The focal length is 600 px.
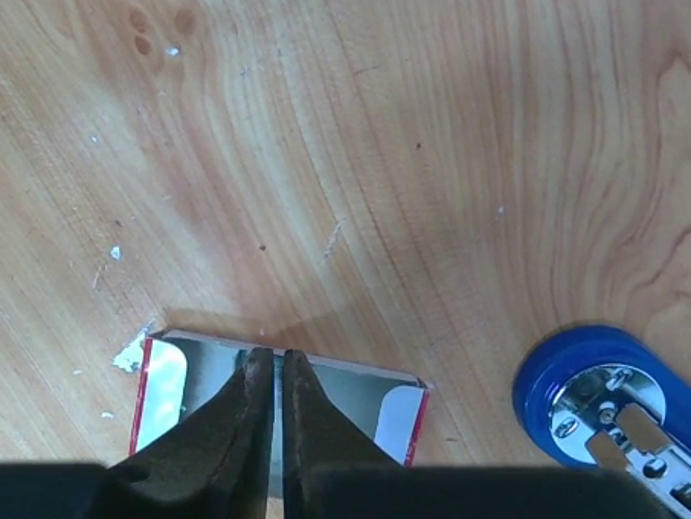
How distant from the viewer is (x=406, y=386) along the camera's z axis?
15.3 centimetres

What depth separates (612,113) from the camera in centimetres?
14.2

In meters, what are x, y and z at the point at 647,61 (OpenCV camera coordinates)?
(0.067, -0.044, 0.139)

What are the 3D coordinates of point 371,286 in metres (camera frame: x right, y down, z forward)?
(0.006, 0.007, 0.152)

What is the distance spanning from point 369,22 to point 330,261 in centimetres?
5.6

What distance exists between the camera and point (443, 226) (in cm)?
14.8

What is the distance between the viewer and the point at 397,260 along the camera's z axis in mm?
150

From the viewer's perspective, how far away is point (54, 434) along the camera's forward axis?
0.533 ft

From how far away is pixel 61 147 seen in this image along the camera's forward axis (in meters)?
0.141

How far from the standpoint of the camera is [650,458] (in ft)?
0.432

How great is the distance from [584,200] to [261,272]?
0.265ft

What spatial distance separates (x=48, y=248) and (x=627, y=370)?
0.149 meters

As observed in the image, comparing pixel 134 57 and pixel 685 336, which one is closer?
pixel 134 57

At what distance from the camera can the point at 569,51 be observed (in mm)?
138

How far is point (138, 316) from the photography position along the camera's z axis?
6.04 inches

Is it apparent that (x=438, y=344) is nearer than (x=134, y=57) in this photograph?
No

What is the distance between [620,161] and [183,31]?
0.347 ft

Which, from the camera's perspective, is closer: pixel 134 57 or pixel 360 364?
pixel 134 57

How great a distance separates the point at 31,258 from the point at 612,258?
0.484ft

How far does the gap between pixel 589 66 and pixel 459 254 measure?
0.051m

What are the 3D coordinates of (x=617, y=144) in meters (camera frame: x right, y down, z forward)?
(0.063, -0.027, 0.143)
